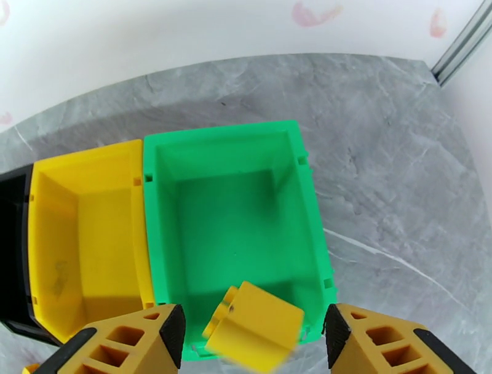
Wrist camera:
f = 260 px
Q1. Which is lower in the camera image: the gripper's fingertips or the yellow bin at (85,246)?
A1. the gripper's fingertips

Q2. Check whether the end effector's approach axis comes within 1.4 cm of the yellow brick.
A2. no

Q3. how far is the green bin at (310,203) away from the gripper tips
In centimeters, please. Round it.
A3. 10 cm

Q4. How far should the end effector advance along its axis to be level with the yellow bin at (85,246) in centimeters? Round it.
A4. 11 cm

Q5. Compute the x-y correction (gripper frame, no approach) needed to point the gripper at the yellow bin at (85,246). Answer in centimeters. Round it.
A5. left: 18 cm, down: 7 cm

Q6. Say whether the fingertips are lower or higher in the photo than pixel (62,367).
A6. higher

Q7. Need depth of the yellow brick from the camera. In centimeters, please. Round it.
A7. 12 cm

